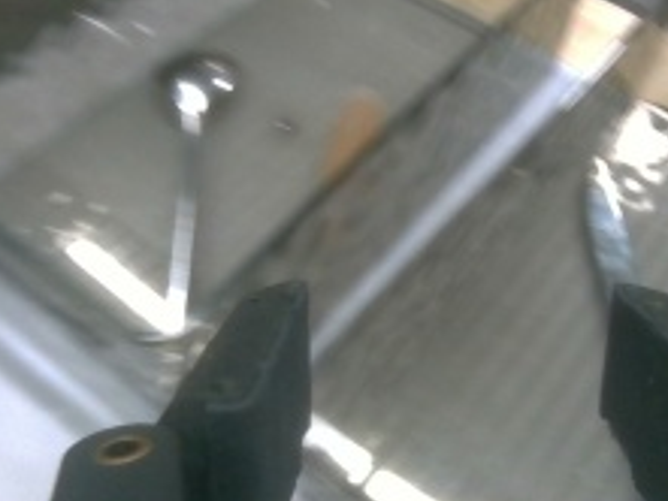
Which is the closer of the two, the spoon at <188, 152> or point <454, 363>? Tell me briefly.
The nearer to the camera, of the spoon at <188, 152> and point <454, 363>, is point <454, 363>.
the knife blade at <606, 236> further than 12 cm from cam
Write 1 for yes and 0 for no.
1
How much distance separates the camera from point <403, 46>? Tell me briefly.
The z-distance from the camera to point <403, 46> is 33.8 cm.
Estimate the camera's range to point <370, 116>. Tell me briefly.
Point <370, 116> is at a depth of 28.4 cm.
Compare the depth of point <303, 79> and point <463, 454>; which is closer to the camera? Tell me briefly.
Between point <303, 79> and point <463, 454>, the one that comes first in depth is point <463, 454>.
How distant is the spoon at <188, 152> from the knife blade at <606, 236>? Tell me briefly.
distance from the knife blade at <606, 236> to the spoon at <188, 152> is roughly 18.4 cm
